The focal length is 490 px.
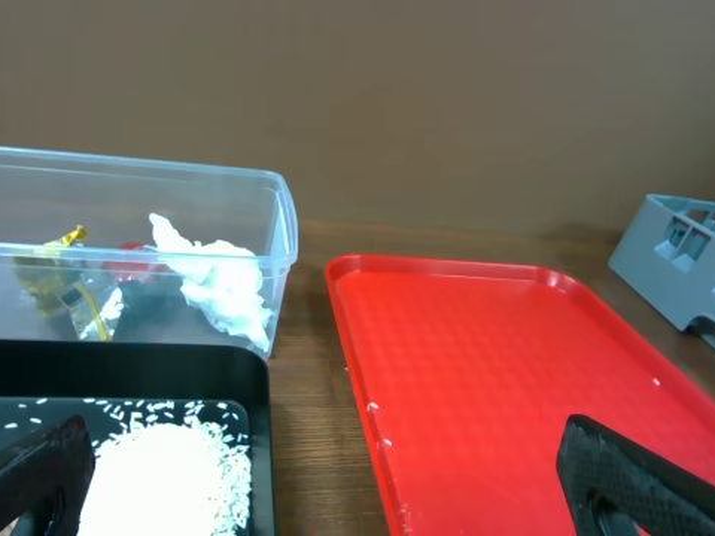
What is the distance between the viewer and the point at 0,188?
16.23 inches

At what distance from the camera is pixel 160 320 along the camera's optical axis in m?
0.33

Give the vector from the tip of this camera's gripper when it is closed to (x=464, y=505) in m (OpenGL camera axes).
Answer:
(0.070, -0.109, -0.197)

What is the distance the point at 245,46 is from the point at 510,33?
306 mm

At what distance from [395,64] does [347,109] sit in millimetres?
74

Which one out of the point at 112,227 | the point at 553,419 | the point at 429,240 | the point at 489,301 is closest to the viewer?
the point at 553,419

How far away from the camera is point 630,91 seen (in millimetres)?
635

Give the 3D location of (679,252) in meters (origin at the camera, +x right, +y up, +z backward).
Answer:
(0.362, 0.018, -0.560)

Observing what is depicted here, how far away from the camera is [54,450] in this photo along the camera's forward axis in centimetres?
7.9

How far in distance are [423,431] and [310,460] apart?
3.31 inches

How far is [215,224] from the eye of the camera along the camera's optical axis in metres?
0.47

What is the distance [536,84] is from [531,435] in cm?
43.9

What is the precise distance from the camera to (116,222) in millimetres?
447

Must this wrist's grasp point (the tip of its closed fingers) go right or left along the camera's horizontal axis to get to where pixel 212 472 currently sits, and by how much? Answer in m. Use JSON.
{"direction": "left", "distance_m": 0.078}

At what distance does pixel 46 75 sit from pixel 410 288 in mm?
446

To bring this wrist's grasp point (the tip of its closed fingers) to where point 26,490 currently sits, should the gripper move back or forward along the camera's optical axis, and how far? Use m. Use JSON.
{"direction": "back", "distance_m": 0.023}

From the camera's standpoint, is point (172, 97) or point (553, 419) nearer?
point (553, 419)

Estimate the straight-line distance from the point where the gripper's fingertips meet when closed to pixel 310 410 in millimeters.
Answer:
254

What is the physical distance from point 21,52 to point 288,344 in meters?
0.41

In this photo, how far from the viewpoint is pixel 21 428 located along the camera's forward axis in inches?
10.85

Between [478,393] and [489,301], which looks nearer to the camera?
[478,393]

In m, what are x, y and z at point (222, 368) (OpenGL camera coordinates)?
(-0.091, -0.067, -0.318)

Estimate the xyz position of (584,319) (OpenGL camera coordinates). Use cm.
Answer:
(23.6, -5.4, -51.6)

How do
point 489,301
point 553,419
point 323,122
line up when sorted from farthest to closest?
point 323,122 → point 489,301 → point 553,419

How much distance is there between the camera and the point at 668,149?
0.69 meters

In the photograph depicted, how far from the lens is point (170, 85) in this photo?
52.0cm

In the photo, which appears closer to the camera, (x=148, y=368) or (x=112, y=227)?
(x=148, y=368)
